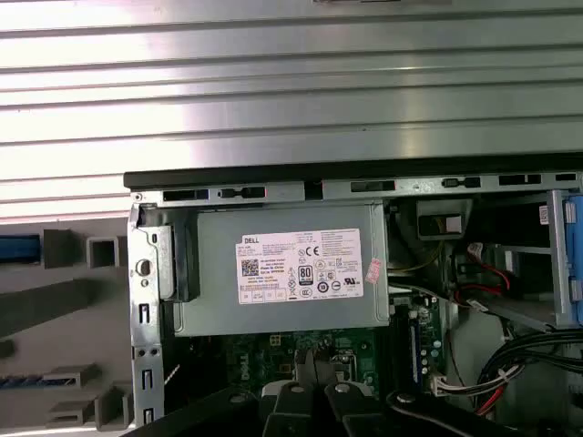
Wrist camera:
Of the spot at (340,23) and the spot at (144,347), the spot at (144,347) is higher.
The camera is 38 cm above the table.
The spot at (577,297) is 16 cm above the table.
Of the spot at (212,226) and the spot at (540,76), the spot at (212,226) is higher.
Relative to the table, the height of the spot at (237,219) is 16 cm.
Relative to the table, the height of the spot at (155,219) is 17 cm.
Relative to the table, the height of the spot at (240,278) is 15 cm.
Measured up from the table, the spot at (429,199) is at 16 cm.
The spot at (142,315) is 17 cm above the table.
